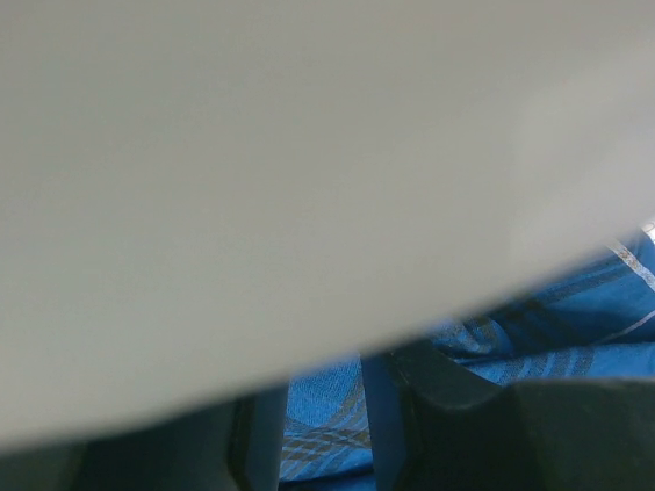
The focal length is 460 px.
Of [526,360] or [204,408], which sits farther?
[526,360]

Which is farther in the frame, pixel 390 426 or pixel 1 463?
pixel 390 426

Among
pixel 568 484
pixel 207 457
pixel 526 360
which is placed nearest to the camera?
pixel 568 484

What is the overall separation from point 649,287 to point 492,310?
2.61 inches

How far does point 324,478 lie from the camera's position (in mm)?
213

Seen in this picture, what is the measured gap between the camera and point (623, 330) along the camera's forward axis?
0.654 ft

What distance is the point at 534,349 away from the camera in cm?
19.8

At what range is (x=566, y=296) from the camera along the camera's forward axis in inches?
6.85

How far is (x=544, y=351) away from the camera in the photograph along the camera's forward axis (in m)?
0.20

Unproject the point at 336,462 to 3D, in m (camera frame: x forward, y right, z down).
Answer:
(0.198, 0.004, 0.094)

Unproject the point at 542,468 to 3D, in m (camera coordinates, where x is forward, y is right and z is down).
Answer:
(0.029, 0.014, 0.014)

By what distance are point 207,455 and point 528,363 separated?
17.4 cm

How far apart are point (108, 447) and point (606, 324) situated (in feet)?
0.70

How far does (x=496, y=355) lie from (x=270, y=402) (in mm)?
140

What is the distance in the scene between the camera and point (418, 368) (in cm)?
7.9

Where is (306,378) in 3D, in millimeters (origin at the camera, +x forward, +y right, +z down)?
(154, -7, 45)

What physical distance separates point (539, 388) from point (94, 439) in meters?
0.03

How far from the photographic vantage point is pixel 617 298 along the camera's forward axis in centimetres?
18.1

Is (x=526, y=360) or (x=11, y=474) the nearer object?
(x=11, y=474)

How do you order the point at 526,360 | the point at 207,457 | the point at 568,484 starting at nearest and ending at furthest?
the point at 568,484 < the point at 207,457 < the point at 526,360

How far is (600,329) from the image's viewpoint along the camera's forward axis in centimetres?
19.5

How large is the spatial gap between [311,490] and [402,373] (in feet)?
0.55

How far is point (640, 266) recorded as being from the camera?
0.557 ft
